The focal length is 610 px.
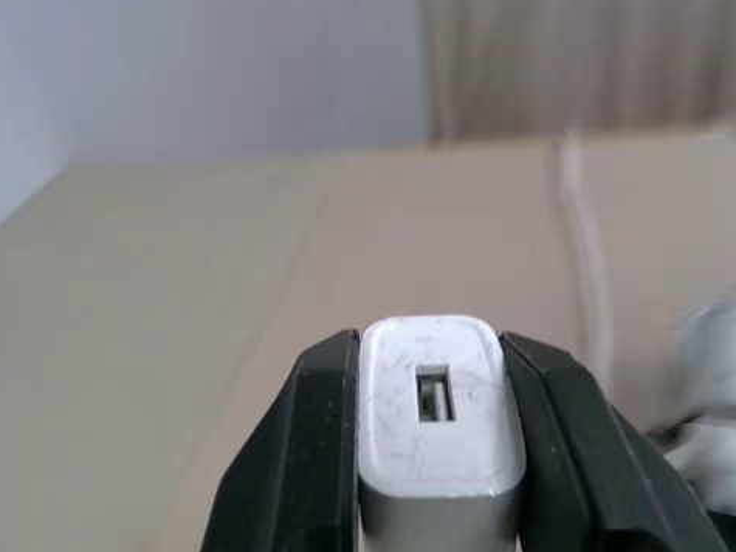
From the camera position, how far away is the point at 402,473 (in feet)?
0.238

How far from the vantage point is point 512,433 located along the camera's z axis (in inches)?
3.03

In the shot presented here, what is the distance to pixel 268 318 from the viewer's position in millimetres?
464

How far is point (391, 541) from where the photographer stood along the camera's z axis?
0.246 ft

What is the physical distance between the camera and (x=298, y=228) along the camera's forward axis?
0.575m

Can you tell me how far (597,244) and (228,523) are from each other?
45.7 centimetres

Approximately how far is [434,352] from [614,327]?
333 mm

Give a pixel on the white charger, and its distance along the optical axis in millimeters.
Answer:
[437, 451], 75 millimeters

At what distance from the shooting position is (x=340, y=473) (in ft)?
0.205

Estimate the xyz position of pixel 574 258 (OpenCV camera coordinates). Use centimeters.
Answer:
(15.5, -1.3, 46.2)

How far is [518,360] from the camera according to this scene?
8.5 cm

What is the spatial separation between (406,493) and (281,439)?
1.6cm

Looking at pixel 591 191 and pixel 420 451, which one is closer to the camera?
pixel 420 451

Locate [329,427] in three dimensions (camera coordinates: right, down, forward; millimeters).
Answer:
(-4, 17, 69)

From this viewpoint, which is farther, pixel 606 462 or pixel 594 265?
pixel 594 265

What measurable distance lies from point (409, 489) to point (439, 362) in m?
0.022

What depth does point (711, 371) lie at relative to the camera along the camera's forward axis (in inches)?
10.42
